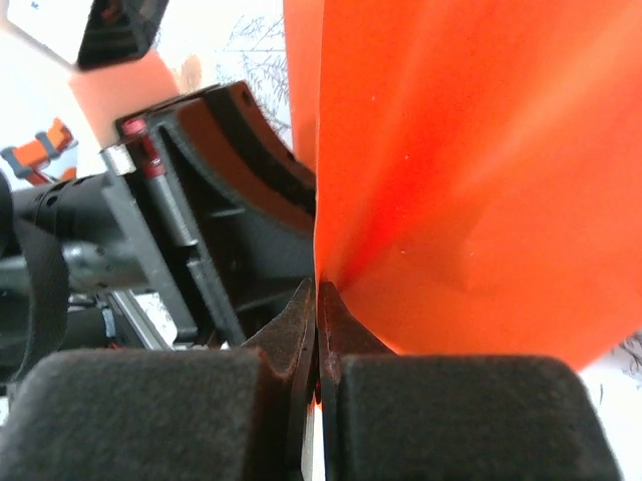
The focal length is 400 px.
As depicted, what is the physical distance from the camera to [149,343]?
1.426ft

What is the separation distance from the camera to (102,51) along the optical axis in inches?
5.09

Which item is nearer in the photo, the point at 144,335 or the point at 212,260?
the point at 212,260

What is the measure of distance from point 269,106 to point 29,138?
0.584 metres

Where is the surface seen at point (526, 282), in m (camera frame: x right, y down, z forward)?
(0.075, 0.016, 0.144)

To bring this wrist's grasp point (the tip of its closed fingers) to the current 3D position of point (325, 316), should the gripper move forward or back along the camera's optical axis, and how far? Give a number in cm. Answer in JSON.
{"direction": "back", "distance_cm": 4.5}

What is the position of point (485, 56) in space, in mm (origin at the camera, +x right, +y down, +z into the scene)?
(61, -69, 147)

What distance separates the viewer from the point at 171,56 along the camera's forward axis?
370mm

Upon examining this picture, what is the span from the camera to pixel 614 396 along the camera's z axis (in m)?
0.134

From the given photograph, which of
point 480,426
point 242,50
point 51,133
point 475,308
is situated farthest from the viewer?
point 51,133

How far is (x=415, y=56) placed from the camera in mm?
152

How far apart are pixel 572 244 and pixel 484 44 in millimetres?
80

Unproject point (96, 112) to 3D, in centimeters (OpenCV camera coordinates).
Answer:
(-7.1, -4.0, 12.3)

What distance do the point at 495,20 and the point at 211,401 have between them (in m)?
0.162

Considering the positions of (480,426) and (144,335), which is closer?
(480,426)

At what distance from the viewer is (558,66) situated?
0.136 metres

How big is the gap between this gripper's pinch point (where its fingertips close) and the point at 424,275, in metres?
0.045

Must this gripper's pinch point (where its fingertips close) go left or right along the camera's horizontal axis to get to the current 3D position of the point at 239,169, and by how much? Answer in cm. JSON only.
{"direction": "left", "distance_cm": 2.8}

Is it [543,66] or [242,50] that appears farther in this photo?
[242,50]

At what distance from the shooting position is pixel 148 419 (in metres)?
0.031

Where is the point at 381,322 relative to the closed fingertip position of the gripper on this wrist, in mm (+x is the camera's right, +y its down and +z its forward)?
(26, 15, 12)

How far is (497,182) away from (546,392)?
13.2 cm

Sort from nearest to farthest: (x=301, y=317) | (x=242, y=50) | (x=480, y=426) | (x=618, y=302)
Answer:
1. (x=480, y=426)
2. (x=301, y=317)
3. (x=618, y=302)
4. (x=242, y=50)

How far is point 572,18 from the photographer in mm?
132

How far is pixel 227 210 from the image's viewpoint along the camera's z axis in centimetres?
14.2

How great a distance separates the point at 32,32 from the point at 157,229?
6.9cm

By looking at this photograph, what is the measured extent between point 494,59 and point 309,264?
104 mm
